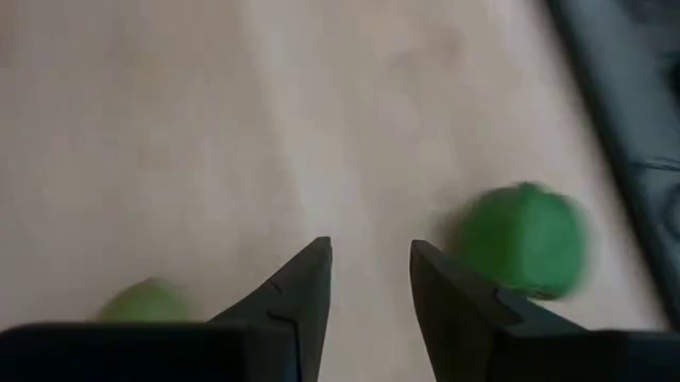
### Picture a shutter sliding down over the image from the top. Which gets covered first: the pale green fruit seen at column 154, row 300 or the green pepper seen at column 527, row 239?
the green pepper

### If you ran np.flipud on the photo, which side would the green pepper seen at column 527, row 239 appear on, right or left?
right

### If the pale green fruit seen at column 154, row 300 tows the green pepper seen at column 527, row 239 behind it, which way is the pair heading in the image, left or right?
left

